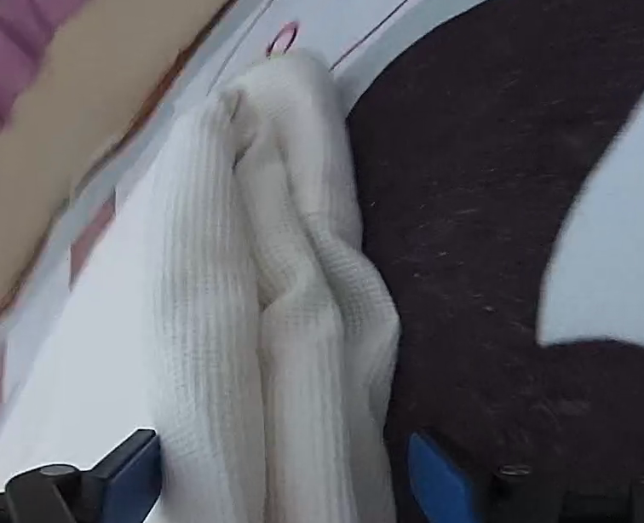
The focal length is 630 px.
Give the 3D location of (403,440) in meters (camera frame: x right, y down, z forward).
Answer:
(0.025, 0.053, 0.184)

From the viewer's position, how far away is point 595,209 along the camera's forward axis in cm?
16.3

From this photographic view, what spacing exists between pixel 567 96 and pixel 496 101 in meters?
0.027

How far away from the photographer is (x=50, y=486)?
0.086m

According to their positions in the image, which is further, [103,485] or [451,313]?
[451,313]

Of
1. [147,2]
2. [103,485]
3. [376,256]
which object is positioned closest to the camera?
[103,485]

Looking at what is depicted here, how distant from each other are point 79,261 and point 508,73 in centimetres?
32.5

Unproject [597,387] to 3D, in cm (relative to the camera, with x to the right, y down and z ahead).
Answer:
(7.0, 3.1, 14.7)

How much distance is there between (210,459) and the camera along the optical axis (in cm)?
13.2

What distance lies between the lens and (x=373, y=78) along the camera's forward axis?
0.250 meters

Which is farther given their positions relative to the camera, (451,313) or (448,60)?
(448,60)

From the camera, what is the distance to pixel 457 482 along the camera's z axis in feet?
0.327

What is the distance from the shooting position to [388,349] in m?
0.194

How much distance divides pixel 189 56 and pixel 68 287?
0.595 feet

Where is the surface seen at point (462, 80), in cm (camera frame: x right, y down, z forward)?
(5.0, -6.4, 21.4)

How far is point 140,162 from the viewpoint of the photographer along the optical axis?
15.57 inches

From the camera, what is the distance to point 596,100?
0.564 feet

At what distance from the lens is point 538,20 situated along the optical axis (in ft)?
0.644

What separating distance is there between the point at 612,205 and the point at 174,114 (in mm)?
288

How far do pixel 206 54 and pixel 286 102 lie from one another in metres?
0.164

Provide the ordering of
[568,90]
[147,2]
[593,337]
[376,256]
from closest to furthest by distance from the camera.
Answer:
[593,337], [568,90], [376,256], [147,2]

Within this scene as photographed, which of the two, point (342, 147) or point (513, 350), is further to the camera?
point (342, 147)

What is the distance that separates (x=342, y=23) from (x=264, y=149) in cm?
9.4
